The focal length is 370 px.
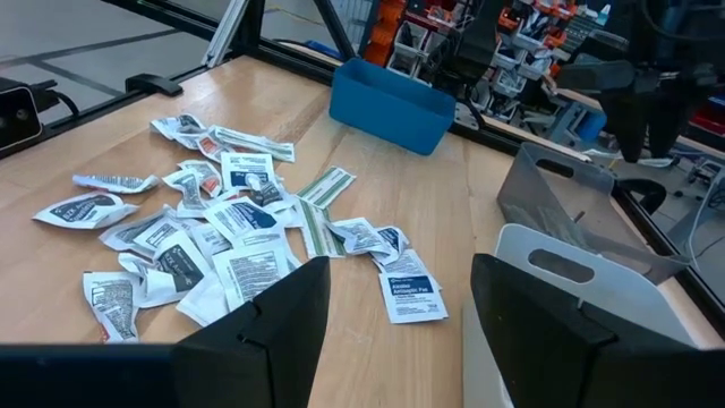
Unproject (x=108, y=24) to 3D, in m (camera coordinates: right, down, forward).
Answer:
(-1.869, -1.309, 2.630)

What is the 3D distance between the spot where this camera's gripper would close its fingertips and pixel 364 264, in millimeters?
225

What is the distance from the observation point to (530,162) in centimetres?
44.1

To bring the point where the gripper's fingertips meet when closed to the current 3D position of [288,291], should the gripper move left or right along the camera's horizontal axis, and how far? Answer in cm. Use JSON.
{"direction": "left", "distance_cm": 2.7}

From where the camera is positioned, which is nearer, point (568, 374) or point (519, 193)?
point (568, 374)

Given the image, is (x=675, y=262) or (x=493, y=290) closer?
(x=493, y=290)

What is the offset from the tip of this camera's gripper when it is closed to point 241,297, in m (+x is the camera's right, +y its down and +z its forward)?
(-0.097, 0.047, 0.148)

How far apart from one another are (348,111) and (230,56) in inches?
10.00

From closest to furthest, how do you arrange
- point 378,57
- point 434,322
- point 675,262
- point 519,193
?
1. point 434,322
2. point 675,262
3. point 519,193
4. point 378,57

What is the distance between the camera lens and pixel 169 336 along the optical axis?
22.7cm

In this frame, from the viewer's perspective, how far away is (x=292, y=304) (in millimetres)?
72

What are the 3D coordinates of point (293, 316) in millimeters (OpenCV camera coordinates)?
(-14, 22, 71)

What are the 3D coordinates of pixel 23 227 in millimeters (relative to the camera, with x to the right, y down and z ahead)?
(-239, 16, 253)

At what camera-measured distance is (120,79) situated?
2.079m

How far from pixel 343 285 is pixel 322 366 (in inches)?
2.96

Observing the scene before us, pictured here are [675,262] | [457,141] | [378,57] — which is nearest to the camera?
[675,262]

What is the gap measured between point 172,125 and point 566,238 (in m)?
0.418

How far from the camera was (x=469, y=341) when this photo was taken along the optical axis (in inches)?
11.05

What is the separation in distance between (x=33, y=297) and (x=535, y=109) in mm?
3880

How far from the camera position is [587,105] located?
196.5 centimetres

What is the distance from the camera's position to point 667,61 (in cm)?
32.4

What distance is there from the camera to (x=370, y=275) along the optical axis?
32.3 cm

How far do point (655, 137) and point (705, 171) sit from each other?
4552 mm

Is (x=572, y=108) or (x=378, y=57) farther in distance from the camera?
(x=378, y=57)

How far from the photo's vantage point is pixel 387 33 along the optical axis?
7.760 ft

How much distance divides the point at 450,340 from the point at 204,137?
319 millimetres

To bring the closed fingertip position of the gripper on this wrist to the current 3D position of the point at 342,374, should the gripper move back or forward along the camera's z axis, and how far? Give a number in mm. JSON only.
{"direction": "forward", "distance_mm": 134}
